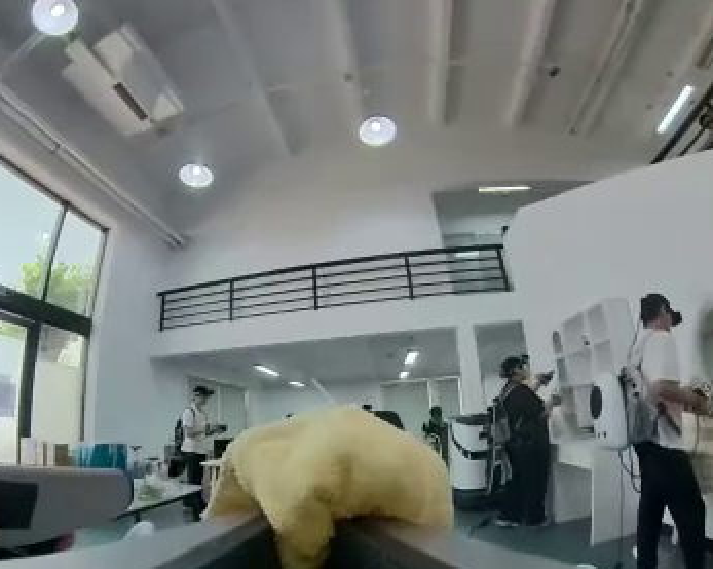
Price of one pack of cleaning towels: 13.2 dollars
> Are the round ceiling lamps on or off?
The round ceiling lamps are on.
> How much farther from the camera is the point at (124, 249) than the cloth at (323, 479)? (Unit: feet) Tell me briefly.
Measured from the camera, the point at (124, 249) sits behind the cloth at (323, 479) by 15 feet.
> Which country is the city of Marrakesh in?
Morocco
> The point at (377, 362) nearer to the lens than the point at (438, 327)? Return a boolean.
False
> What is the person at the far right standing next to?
The person is standing next to a white shelving unit.
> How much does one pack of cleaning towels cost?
13.2 dollars
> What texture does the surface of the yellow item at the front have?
Soft and fuzzy
